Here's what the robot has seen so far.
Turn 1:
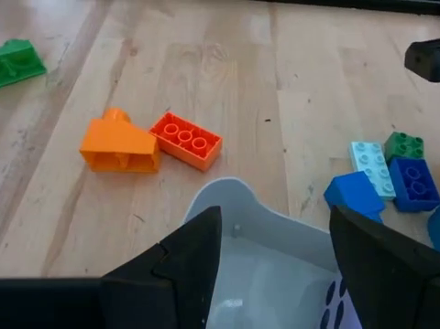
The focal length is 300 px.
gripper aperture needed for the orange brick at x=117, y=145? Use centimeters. roughly 6.3cm
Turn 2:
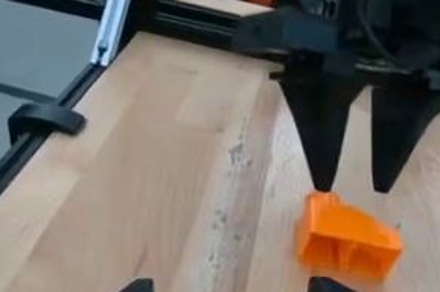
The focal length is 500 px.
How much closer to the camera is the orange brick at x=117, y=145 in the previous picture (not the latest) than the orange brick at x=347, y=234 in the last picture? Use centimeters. 7.3cm
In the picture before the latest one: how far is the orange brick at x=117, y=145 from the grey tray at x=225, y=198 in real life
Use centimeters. roughly 12.1cm
